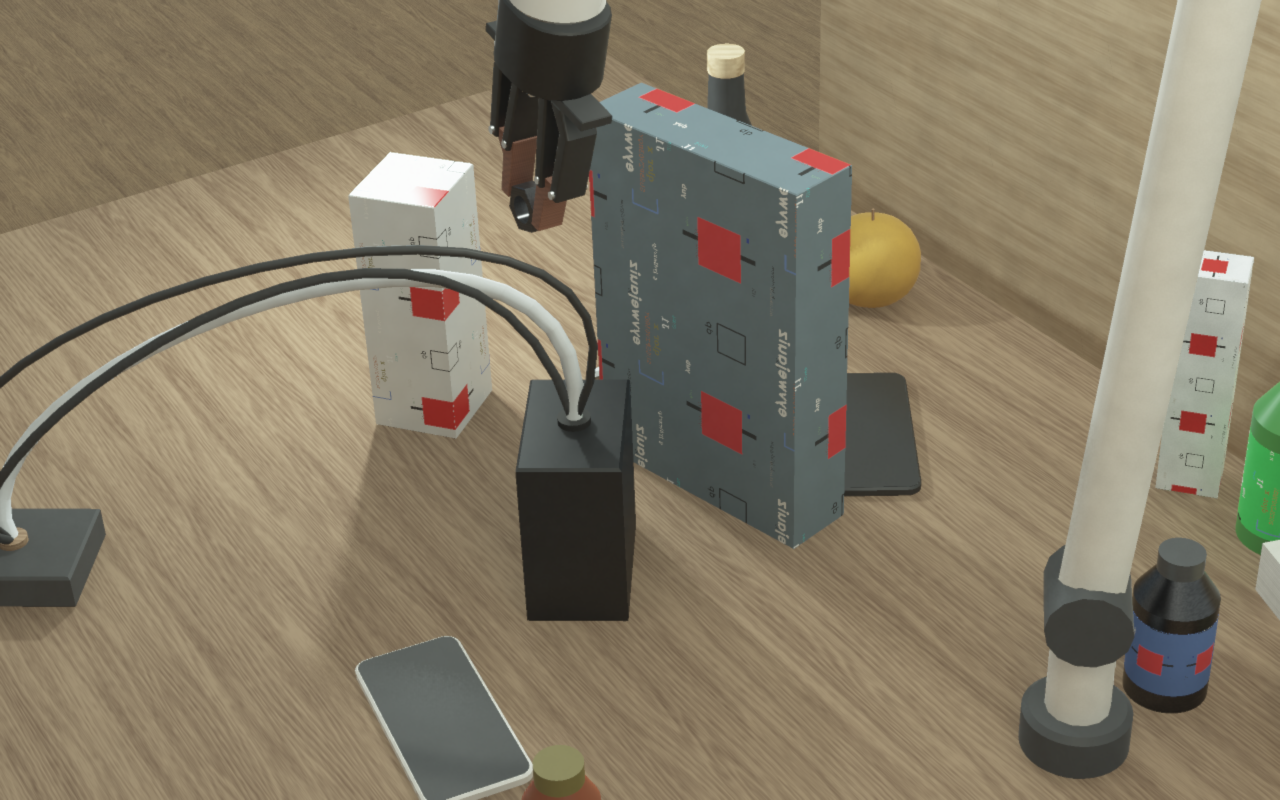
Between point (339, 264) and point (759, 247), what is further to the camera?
point (339, 264)

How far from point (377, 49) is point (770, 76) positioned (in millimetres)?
847

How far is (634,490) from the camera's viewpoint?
157.1 centimetres

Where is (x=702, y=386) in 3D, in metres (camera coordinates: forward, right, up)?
(1.558, 0.045, 0.010)

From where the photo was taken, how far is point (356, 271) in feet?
4.503

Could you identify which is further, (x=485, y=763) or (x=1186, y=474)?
(x=1186, y=474)

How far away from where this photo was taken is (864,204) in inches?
98.17

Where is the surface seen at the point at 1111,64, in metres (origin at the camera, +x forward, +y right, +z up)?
(2.053, 0.451, 0.321)

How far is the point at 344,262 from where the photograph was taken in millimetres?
1937

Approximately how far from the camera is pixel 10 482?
1.549 m

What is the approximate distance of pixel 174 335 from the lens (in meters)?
1.372

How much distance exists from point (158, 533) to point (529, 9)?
65.5 centimetres

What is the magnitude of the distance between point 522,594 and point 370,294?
27.7 centimetres

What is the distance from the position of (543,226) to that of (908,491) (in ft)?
1.660

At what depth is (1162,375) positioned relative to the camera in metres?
1.201

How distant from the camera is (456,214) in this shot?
1624 millimetres

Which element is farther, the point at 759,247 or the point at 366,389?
the point at 366,389
